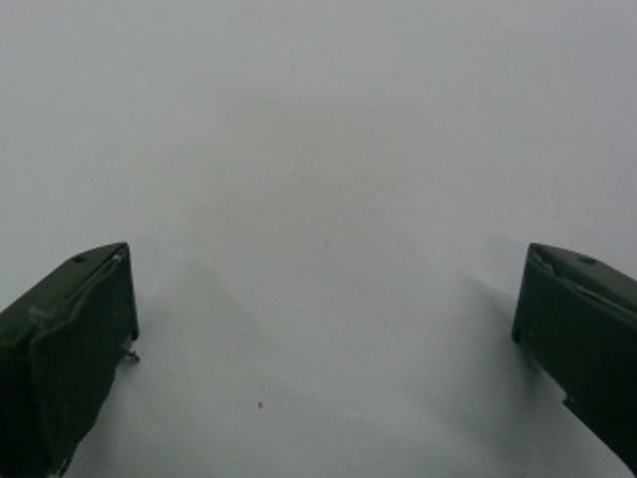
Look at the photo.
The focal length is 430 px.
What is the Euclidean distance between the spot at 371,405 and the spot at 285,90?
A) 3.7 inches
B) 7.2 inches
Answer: A
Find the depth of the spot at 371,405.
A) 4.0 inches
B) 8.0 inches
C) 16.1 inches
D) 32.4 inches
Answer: A
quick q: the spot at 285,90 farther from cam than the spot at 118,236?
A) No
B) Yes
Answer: B
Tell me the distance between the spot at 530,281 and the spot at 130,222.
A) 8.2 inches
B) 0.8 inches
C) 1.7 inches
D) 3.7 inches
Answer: D
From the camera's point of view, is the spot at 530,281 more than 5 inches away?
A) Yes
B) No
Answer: B
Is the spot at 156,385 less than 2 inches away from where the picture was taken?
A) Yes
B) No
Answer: B
